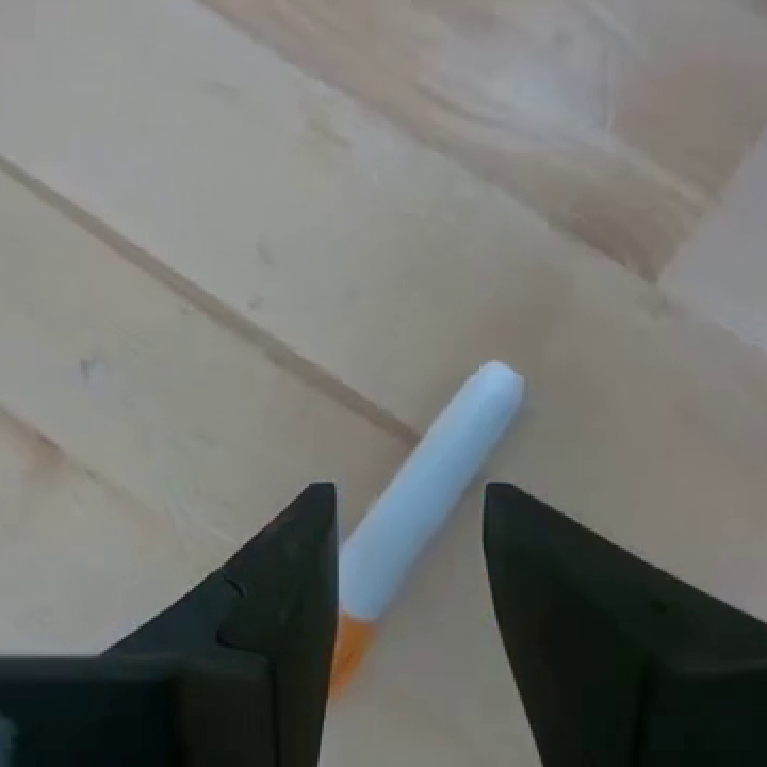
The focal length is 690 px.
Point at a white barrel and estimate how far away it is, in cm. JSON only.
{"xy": [382, 546], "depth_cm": 12.0}
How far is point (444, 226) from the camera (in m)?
0.121
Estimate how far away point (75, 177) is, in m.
0.134
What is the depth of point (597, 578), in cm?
7.2
